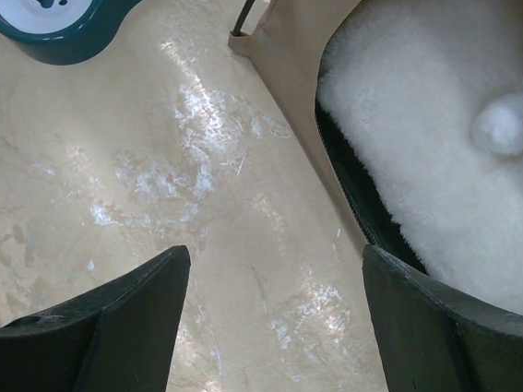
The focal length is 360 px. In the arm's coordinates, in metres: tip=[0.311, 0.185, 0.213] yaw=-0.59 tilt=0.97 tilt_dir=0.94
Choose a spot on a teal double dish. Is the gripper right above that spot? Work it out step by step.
Teal double dish: pixel (61, 24)
Spot straight below the gripper: (264, 248)
Offset right in the image ~ -0.183 m
Offset up in the image ~ 0.198 m
Image right, in the arm's axes = (cos(yaw), sin(yaw)) = (cos(-0.59), sin(-0.59)) = (0.831, -0.556)
Image up, in the arm's axes = (-sin(yaw), cos(yaw)) = (0.556, 0.831)
Move = offset right * image right + offset up * image up = -0.183 * (0.831, -0.556) + 0.198 * (0.556, 0.831) = (-0.042, 0.266) m
Goal = tip + move = (0.311, 0.185) + (-0.042, 0.266) = (0.269, 0.451) m
Length of the move = sqrt((-0.042)**2 + 0.266**2) = 0.269 m
Lined up (within 0.02 m)? 0.269 >= 0.02, so no
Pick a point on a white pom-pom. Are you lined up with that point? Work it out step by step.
White pom-pom: pixel (502, 128)
Spot straight below the gripper: (264, 248)
Offset right in the image ~ 0.142 m
Offset up in the image ~ 0.076 m
Image right, in the arm's axes = (cos(yaw), sin(yaw)) = (cos(-0.59), sin(-0.59)) = (0.831, -0.556)
Image up, in the arm's axes = (-sin(yaw), cos(yaw)) = (0.556, 0.831)
Move = offset right * image right + offset up * image up = 0.142 * (0.831, -0.556) + 0.076 * (0.556, 0.831) = (0.160, -0.016) m
Goal = tip + move = (0.311, 0.185) + (0.160, -0.016) = (0.471, 0.169) m
Length of the move = sqrt(0.160**2 + (-0.016)**2) = 0.161 m
Lined up (within 0.02 m)? 0.161 >= 0.02, so no
